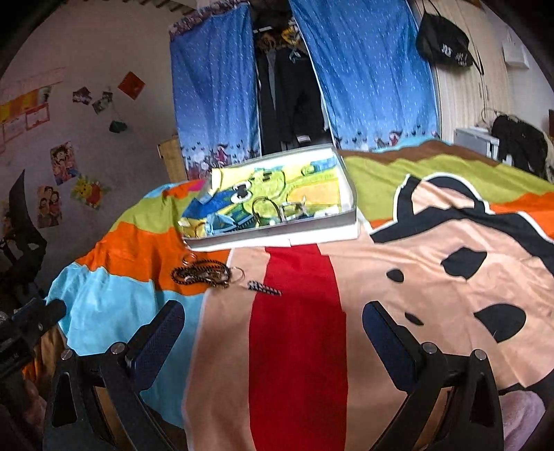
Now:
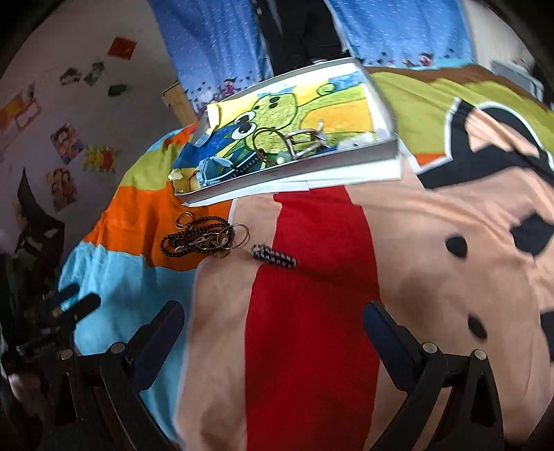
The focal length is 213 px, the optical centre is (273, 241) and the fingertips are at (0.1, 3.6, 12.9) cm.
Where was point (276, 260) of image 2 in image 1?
[266, 291]
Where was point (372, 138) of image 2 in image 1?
[338, 210]
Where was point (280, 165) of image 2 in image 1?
[272, 226]
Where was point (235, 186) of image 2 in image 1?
[234, 238]
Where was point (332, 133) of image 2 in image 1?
[311, 205]
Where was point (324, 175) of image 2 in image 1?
[303, 235]
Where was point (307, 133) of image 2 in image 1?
[293, 205]
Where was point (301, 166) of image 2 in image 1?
[286, 228]
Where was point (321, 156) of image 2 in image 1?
[301, 222]
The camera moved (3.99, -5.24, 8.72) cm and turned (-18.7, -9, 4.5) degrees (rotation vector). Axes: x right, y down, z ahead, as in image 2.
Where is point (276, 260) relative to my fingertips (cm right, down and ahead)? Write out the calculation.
Same point in image 1: (266, 291)
Lens distortion: small
Corrected for the turn = (266, 291) rotated by (18.7, 9, -4.5) degrees = (301, 220)
Disparity in y = 220 − 260 = -40 px
Pixels from centre = 220 − 241 = -21 px
Depth = (focal length × move down − pixels from centre × move ahead) / disparity = (213 × (-5.24) − (-21) × 8.72) / (-40) = (-1116.12 − (-183.12)) / (-40) = -933 / (-40) = 23.3 cm
Right of the camera = (x − centre x) × depth / focal length = (276 − 273) × 23.3 / 213 = 0.3 cm
Down from the camera = (y − centre y) × depth / focal length = (260 − 241) × 23.3 / 213 = 2.1 cm
From the fingertips = (right, down, depth) − fingertips = (0.3, 2.1, 23.3) − (0.1, 3.6, 12.9) = (0.2, -1.5, 10.4) cm
Would closing now pinch that exact spot? no
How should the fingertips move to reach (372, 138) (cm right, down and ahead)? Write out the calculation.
Same point in image 1: (338, 210)
Lens distortion: too large to triangulate
Depth ≈ 19.4 cm
Right of the camera ≈ 10.7 cm
Down from the camera ≈ -11.2 cm
From the fingertips = (right, down, depth) − fingertips = (10.7, -11.2, 19.4) − (0.1, 3.6, 12.9) = (10.6, -14.8, 6.5) cm
Would closing now pinch that exact spot? no
